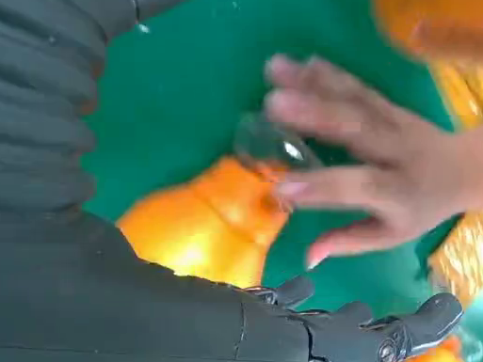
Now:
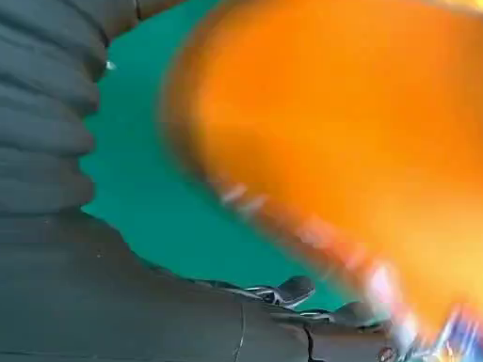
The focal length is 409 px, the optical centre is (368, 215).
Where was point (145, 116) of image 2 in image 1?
[178, 91]
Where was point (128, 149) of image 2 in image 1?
[167, 126]
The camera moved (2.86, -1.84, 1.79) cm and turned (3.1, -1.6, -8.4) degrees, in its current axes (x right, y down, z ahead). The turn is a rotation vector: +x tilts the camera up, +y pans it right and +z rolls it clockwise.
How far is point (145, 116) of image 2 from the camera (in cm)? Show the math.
In image 1: (178, 91)
Lens distortion: small
Corrected for the turn = (178, 91) rotated by (-3.1, 1.6, 8.4) degrees = (213, 91)
Parallax in x = 213 - 145 = 68 px
Pixels from centre = 213 - 368 = -155 px
Depth = (focal length * move right - pixels from centre * move ahead) / parallax = (409 * 2.86 - (-155) * 1.79) / 68 = (1169.74 - (-277.45)) / 68 = 1447.19 / 68 = 21.3 cm
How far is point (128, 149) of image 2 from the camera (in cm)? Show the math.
In image 1: (167, 126)
Lens distortion: small
Corrected for the turn = (167, 126) rotated by (-3.1, 1.6, 8.4) degrees = (196, 123)
Parallax in x = 196 - 128 = 68 px
Pixels from centre = 196 - 368 = -172 px
Depth = (focal length * move right - pixels from centre * move ahead) / parallax = (409 * 2.86 - (-172) * 1.79) / 68 = (1169.74 - (-307.88)) / 68 = 1477.62 / 68 = 21.7 cm
